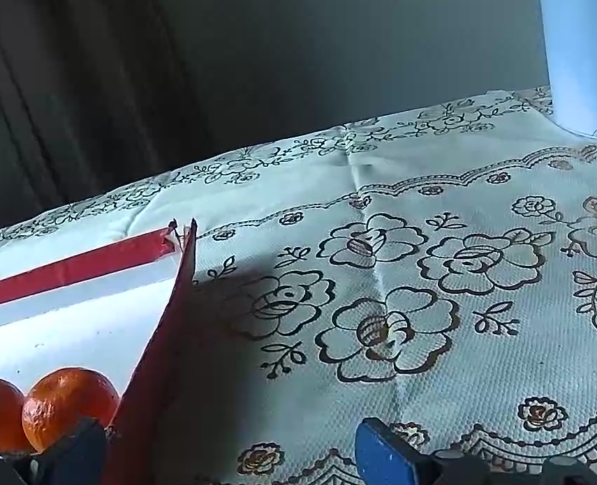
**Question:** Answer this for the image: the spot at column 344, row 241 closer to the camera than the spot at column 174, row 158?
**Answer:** yes

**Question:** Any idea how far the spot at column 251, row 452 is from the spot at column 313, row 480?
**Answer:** 30 mm

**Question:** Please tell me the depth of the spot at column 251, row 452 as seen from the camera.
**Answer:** 183 mm

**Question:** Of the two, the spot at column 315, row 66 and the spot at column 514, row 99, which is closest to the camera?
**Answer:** the spot at column 514, row 99

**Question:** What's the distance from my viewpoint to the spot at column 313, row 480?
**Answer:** 164 mm

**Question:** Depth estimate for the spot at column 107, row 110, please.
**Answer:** 1129 mm

